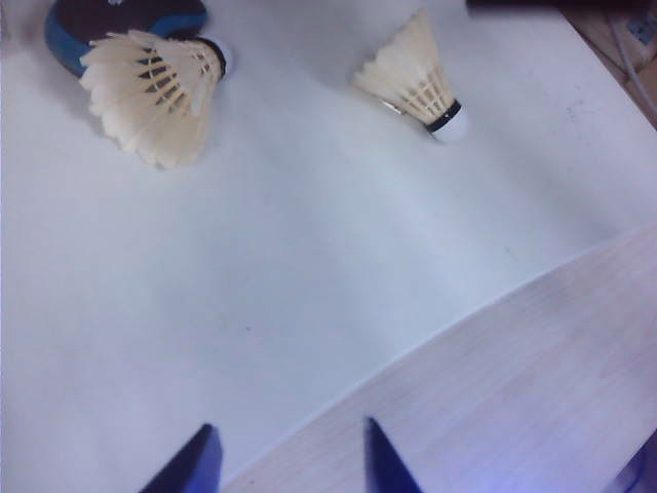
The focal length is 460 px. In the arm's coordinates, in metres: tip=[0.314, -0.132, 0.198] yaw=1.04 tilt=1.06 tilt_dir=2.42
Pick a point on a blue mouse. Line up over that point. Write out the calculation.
Blue mouse: pixel (113, 15)
Spot straight below the gripper: (218, 478)
Error right in the image ≈ -0.088 m
Error up in the image ≈ 0.205 m
Image right, in the arm's axes = (cos(yaw), sin(yaw)) = (cos(1.04), sin(1.04)) = (0.506, 0.862)
Image up, in the arm's axes = (-sin(yaw), cos(yaw)) = (-0.862, 0.506)
Move = error right × image right + error up × image up = -0.088 × (0.506, 0.862) + 0.205 × (-0.862, 0.506) = (-0.221, 0.028) m
Target = tip + move = (0.314, -0.132) + (-0.221, 0.028) = (0.093, -0.104) m
Length of the move = √((-0.221)² + 0.028²) = 0.223 m
Lined up before moving (within 0.02 m)? 0.223 ≥ 0.02, so no
